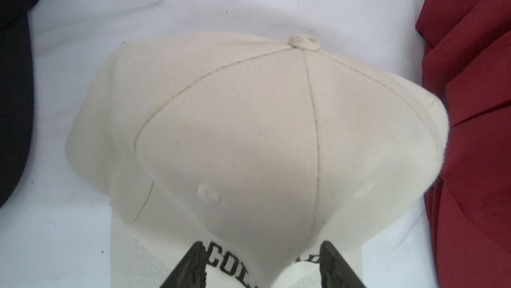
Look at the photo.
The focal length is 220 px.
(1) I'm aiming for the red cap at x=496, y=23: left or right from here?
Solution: Pretty sure it's right.
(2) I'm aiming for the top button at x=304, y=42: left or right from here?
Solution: Pretty sure it's right.
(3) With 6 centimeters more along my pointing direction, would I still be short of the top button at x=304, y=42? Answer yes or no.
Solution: no
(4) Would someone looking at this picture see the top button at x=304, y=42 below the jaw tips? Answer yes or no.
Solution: No.
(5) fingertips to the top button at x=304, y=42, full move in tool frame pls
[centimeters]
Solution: It's 1.7 centimeters right, 7.9 centimeters up and 3.6 centimeters forward in the gripper's frame.
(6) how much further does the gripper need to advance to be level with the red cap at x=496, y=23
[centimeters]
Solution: 10.6 centimeters in the pointing direction.
